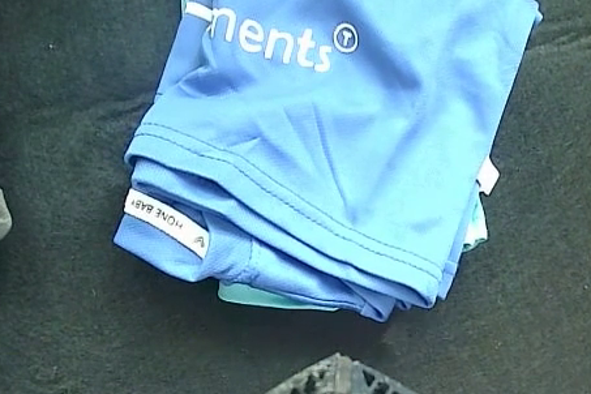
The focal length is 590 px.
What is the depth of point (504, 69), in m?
0.30
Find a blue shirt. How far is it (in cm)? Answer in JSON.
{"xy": [335, 136], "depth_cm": 27.6}
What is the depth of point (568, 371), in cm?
36.3
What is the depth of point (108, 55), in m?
0.29
